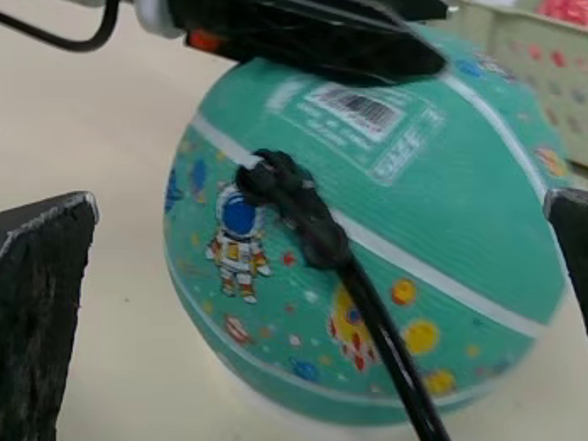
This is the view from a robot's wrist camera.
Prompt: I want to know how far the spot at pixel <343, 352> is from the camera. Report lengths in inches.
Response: ~10.0 inches

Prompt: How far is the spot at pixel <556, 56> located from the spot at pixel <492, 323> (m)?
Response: ~0.353 meters

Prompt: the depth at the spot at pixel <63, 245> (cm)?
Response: ~8.8 centimeters

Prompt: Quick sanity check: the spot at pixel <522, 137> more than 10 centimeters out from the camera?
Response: yes

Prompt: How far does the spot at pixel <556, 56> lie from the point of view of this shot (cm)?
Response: ~53.6 centimeters

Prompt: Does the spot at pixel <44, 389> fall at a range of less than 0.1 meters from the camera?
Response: yes

